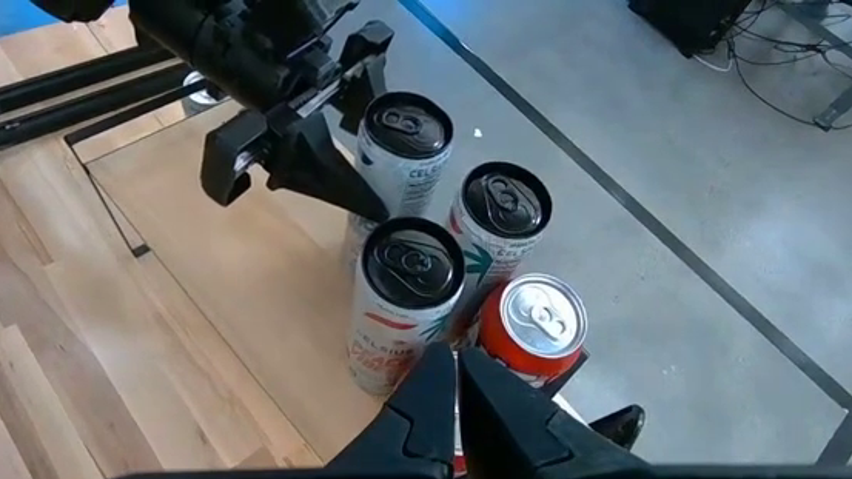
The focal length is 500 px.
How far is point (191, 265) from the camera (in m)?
0.399
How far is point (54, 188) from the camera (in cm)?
57.1
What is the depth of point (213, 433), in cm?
47.8
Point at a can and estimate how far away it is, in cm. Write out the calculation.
Position in the image: (412, 261)
Opposite edges: (353, 296), (449, 318)
Size in pixels = √((449 - 353)² + (318 - 296)²) = 98 px
Real size ≈ 5.2 cm
Distance from the camera = focal length · real size / size in pixels = 500 · 5.2 / 98 = 26.5 cm
